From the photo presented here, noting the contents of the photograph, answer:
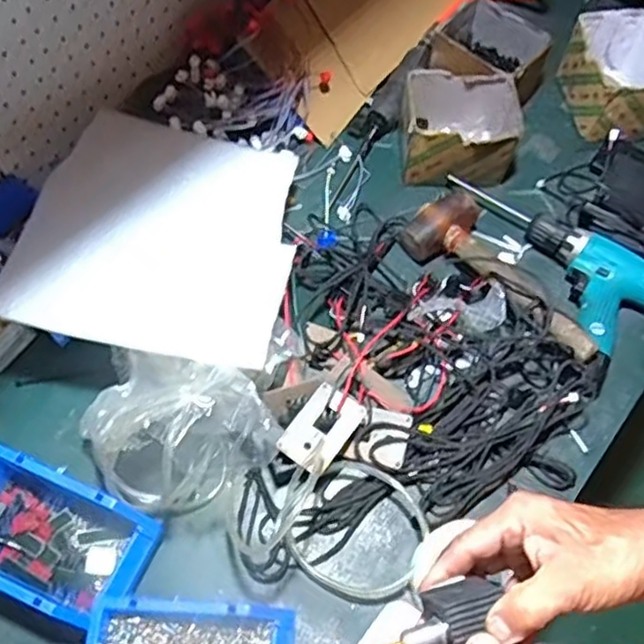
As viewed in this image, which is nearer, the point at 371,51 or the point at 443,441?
the point at 443,441

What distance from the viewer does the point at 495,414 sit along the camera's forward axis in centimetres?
74.1

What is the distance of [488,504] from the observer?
2.378 feet

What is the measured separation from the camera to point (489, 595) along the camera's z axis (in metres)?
0.396

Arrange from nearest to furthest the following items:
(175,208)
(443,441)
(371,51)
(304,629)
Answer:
(304,629) < (443,441) < (175,208) < (371,51)

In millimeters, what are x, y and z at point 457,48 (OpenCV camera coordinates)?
(181, -364, 901)

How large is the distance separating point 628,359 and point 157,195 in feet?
1.973

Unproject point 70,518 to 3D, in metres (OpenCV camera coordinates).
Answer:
(-0.258, 0.202, 0.677)

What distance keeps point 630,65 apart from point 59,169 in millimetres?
809

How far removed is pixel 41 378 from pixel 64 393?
1.28 inches

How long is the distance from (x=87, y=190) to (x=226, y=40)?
270mm

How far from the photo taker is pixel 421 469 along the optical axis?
709mm

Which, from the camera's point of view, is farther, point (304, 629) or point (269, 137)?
point (269, 137)

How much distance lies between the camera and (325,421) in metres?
0.707

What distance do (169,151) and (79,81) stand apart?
131 millimetres

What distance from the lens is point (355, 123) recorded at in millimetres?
936

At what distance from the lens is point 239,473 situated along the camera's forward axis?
0.703 metres

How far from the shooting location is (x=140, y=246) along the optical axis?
758mm

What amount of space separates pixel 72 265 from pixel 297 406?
283 mm

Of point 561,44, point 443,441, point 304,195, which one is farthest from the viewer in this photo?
point 561,44

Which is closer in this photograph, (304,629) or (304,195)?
(304,629)

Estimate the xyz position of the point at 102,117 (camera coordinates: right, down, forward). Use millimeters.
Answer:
(-257, -239, 806)

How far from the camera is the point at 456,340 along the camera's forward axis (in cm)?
75.2
